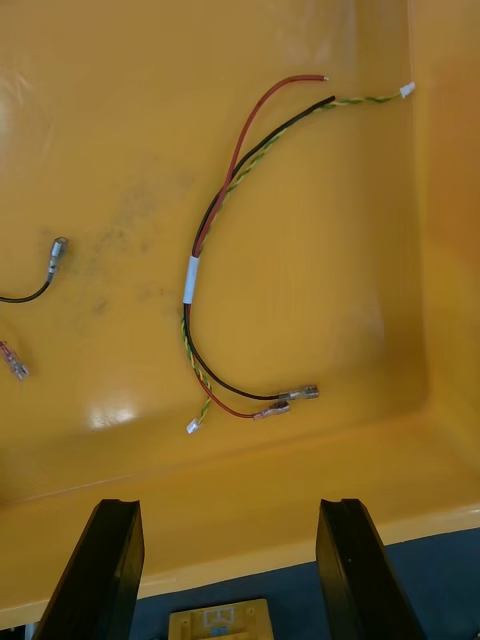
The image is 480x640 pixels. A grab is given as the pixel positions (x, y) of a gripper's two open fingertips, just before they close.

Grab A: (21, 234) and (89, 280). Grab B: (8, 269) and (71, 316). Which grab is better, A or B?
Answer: A

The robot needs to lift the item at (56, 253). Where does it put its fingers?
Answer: [[25, 249], [79, 282]]

